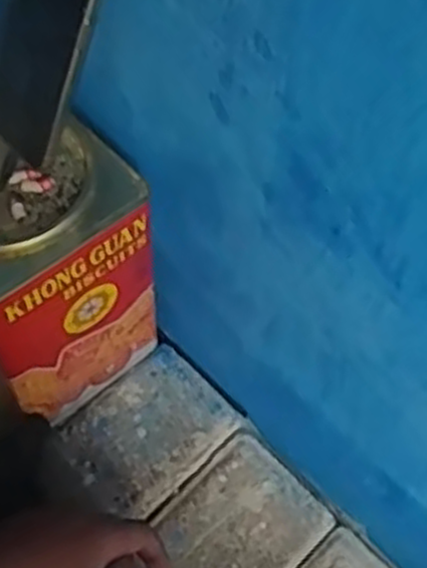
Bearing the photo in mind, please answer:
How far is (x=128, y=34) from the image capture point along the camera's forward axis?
1.502 ft

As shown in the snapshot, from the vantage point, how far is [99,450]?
0.694 metres

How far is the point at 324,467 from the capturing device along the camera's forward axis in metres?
0.649

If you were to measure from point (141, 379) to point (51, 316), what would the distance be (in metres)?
0.182

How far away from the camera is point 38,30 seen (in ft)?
1.603

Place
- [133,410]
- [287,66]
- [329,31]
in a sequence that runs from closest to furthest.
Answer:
1. [329,31]
2. [287,66]
3. [133,410]

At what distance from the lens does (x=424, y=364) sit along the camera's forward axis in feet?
1.495

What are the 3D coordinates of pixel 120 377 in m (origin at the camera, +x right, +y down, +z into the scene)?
(-0.084, 0.084, 0.727)

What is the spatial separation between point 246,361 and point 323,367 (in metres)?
0.104

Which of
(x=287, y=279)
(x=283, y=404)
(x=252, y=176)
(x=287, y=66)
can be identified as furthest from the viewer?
(x=283, y=404)

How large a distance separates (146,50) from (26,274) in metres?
0.163

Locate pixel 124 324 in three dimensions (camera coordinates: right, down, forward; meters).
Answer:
(-0.073, 0.033, 0.655)

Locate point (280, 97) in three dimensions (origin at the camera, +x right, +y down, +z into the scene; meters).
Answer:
(0.034, -0.093, 0.398)

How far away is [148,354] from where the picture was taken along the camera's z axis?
29.12 inches

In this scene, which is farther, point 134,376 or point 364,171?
point 134,376

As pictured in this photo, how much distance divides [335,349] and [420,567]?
210 millimetres

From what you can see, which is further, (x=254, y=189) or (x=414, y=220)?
(x=254, y=189)

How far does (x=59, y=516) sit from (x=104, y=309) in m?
0.152

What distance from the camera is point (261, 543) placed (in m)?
0.663

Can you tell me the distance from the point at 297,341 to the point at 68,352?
18.1cm

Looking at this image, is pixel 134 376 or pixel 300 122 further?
pixel 134 376

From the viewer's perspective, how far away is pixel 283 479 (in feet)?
2.245

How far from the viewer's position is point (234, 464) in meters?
0.690
